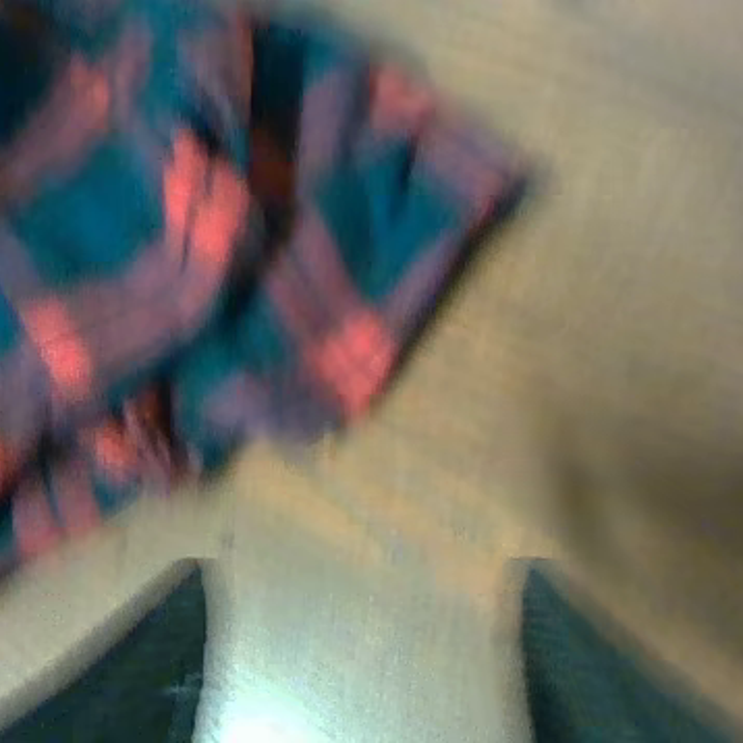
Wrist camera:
* **the plaid cloth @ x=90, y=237 camera depth:** 9 inches
* **L/R of the plaid cloth w.r.t. gripper:** left
